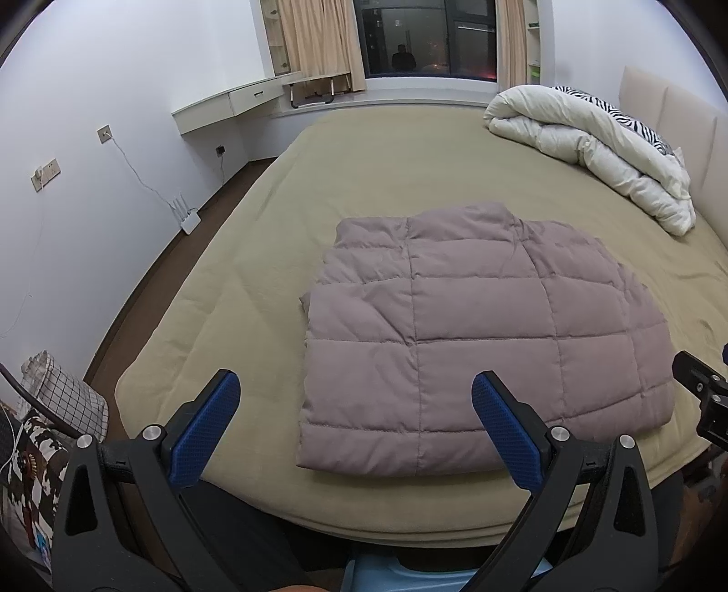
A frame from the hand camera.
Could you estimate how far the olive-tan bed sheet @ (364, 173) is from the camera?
64.7 cm
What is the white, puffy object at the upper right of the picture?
It is a bundled-up white quilt or comforter.
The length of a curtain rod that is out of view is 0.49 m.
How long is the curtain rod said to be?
0.49 m
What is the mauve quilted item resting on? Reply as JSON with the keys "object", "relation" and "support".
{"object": "mauve quilted item", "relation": "on", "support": "bed"}
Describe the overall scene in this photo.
A bedroom with white walls is seen from the foot of a large bed, with a window and tan curtains at the far side. Bedding lies on the bed, and black gripper parts with blue pads reach in from the bottom of the view.
